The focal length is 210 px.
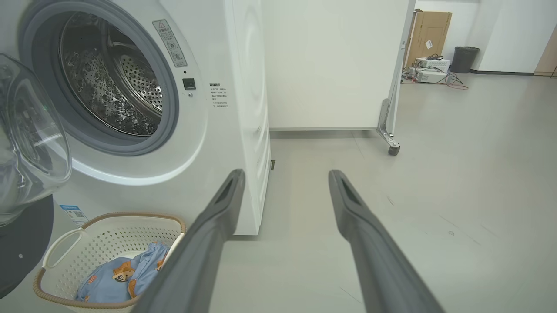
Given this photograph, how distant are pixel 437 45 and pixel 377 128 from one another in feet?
7.745

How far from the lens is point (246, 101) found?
0.463 m

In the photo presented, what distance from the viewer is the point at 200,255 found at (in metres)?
0.066

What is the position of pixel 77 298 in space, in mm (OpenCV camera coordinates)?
(-451, 289, 459)

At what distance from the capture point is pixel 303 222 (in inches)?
26.54

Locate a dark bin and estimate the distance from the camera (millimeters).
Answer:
(463, 58), 2327 millimeters

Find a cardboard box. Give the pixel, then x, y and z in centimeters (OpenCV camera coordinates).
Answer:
(428, 33), at (178.1, -161.8, 242.1)

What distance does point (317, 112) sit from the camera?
41.75 inches

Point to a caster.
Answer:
(394, 150)

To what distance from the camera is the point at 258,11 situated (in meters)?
0.623

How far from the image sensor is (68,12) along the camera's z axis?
0.350 m

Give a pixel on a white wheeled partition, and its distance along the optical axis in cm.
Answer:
[339, 65], 94.6 cm

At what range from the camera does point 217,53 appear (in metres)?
0.357

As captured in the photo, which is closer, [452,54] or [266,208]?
[266,208]

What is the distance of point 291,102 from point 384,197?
60.6cm

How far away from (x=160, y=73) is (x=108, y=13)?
11.2cm

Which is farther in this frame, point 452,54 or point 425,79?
point 452,54

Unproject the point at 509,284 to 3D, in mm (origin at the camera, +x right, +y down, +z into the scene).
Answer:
(554, 270, 470)

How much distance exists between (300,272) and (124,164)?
1.675 ft

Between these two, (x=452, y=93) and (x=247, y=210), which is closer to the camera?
(x=247, y=210)

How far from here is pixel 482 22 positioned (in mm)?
2237
